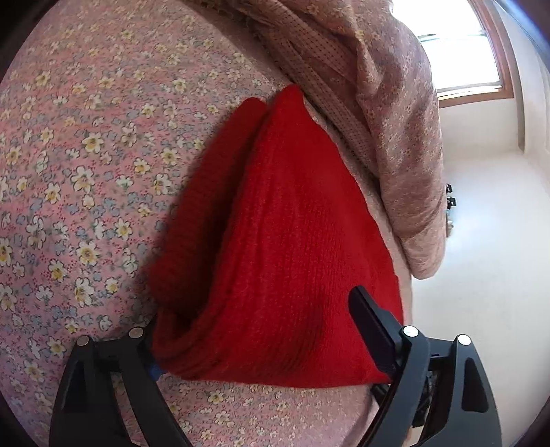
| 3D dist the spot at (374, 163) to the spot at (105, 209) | 12.8 inches |
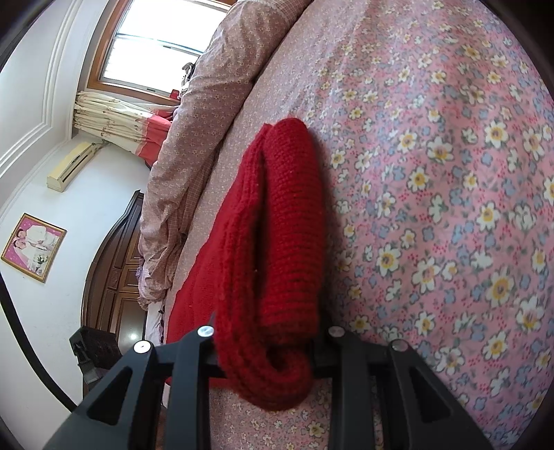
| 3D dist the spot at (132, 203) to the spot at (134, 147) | 34.6 inches |
